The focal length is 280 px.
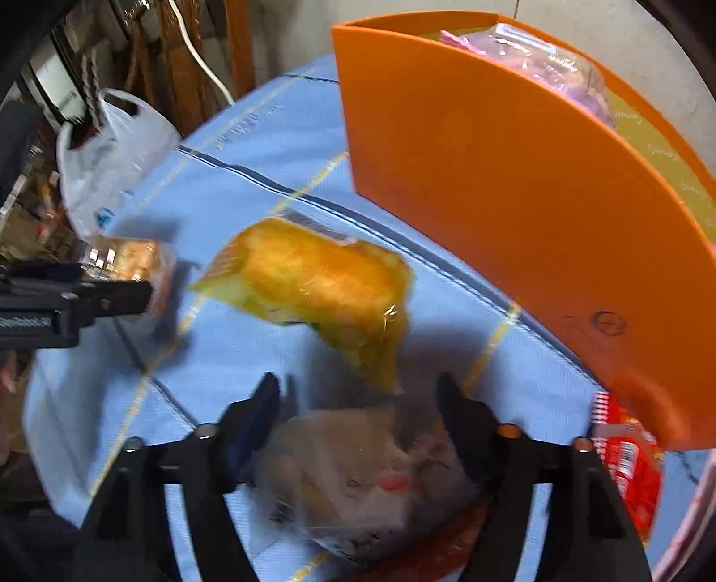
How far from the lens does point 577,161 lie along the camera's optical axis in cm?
6.4

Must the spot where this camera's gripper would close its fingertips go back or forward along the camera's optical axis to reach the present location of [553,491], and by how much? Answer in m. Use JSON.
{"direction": "back", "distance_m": 0.075}

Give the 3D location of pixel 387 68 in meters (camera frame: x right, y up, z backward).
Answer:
(0.012, 0.102, -0.087)

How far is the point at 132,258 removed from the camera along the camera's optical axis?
132 mm

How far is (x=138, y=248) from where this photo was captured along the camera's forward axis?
0.134m

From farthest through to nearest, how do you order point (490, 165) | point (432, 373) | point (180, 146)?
point (180, 146), point (432, 373), point (490, 165)

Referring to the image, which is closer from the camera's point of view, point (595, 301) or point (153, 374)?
point (595, 301)

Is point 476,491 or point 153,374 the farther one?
point 153,374

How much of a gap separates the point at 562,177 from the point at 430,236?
9.8 cm

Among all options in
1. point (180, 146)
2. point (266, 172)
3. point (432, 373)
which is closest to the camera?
point (432, 373)

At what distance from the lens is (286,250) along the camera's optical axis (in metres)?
0.133

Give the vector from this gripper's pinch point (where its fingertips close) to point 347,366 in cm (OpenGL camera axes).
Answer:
(-0.7, 0.3, -1.7)

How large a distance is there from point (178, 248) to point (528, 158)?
23.4 cm

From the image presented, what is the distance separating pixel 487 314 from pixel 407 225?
77 mm

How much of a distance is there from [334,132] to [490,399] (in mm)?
244

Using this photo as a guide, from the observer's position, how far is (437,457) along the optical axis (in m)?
0.124

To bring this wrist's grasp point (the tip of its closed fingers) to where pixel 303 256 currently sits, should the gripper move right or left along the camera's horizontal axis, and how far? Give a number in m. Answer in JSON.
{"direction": "left", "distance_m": 0.028}

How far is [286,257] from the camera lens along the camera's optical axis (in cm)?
13.2

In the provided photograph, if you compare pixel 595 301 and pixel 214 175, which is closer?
pixel 595 301

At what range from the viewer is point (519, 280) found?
13.8 cm

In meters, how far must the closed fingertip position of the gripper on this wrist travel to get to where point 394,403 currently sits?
0.024

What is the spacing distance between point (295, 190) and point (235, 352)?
12.4 cm

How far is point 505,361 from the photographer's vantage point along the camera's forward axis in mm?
140

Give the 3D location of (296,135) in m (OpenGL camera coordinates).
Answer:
(-0.059, 0.157, -0.219)

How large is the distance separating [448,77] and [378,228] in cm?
10.9

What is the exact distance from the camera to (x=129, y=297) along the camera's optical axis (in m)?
0.115

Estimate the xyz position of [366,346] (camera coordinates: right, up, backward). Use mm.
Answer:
(4, -21, -138)
